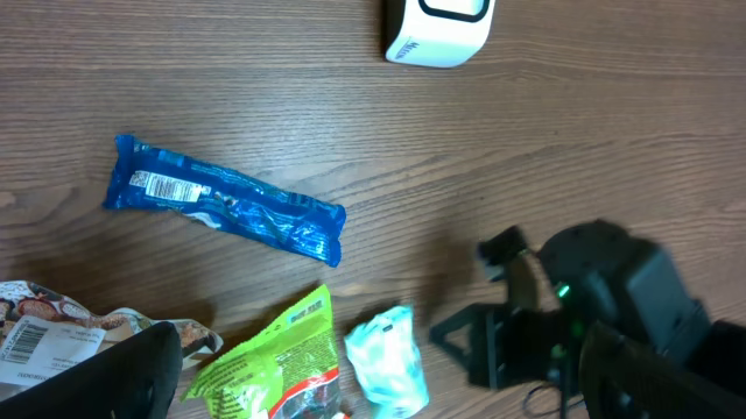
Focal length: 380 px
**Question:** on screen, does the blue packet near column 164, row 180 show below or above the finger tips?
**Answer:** In the frame, the blue packet near column 164, row 180 is above the finger tips.

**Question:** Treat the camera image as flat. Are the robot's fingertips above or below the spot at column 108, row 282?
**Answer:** In the camera image, the robot's fingertips are below the spot at column 108, row 282.

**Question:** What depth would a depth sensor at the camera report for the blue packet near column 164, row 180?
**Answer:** The depth is 11.3 in.

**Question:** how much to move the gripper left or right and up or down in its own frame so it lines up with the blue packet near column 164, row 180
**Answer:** Go 6.3 in left and 1.3 in down.

